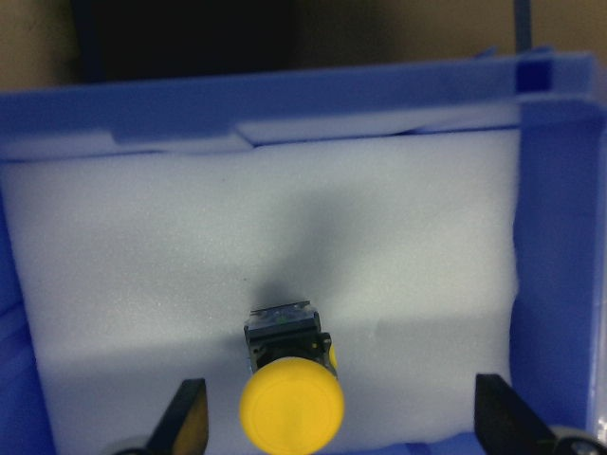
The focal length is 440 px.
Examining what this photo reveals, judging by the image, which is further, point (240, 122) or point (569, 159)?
point (569, 159)

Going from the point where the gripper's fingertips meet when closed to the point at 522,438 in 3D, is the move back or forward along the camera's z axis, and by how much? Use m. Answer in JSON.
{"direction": "back", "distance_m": 0.047}

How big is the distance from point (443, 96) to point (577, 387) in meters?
0.178

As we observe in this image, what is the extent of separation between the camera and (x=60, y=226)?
225 mm

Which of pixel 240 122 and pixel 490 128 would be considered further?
pixel 490 128

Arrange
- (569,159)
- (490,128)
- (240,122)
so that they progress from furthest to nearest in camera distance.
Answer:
(490,128) → (569,159) → (240,122)

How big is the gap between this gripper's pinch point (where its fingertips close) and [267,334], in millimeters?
50

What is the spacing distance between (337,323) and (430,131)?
0.369 feet

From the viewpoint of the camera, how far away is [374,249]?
0.782ft

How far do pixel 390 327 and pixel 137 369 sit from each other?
14.0 centimetres

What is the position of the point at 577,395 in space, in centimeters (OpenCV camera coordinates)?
(13.3, 8.2, 21.4)

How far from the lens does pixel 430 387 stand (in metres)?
0.253

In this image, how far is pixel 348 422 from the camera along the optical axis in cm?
25.4

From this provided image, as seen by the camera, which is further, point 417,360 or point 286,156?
point 417,360

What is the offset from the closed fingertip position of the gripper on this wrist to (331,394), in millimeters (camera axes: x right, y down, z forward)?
(-2, 2, -2)

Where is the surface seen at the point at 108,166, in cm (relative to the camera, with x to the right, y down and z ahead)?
(-9.9, -3.1, 22.3)

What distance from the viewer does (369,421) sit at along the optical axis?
0.254 meters

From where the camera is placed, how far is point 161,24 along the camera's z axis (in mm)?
235

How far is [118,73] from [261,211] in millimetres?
108

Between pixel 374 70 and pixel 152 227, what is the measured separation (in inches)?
6.13

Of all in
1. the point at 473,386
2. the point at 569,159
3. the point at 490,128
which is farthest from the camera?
the point at 473,386

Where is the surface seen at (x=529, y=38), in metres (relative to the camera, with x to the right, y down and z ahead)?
(0.127, -0.108, 0.249)

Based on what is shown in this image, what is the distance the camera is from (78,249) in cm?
22.7

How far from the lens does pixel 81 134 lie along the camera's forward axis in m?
0.112

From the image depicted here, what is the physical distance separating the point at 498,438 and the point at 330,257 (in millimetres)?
126

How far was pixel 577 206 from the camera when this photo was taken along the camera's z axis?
207 millimetres

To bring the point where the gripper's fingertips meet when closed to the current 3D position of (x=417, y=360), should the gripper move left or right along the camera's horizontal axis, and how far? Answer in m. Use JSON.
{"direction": "right", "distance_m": 0.052}
